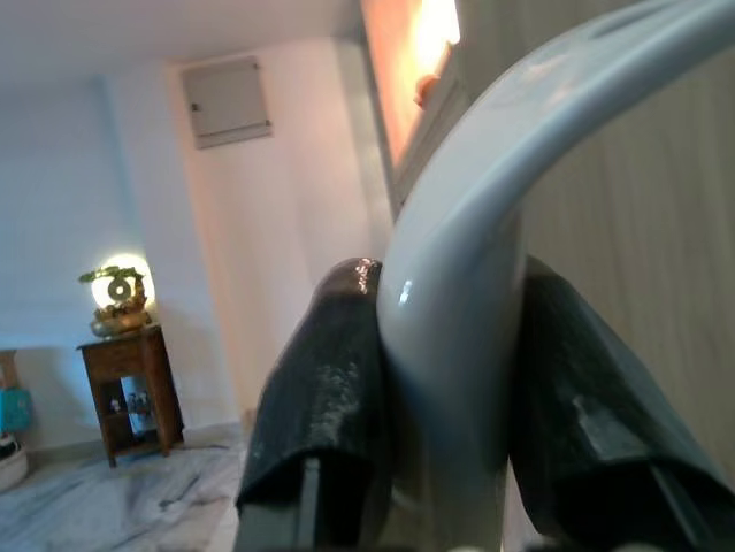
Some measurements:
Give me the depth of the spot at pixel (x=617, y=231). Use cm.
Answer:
83.6 centimeters.
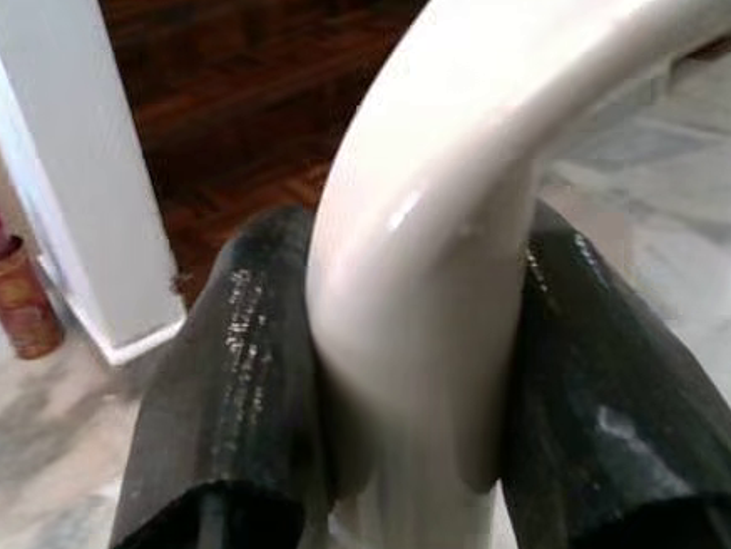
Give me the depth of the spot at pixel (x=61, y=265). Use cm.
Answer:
113.0 centimeters.
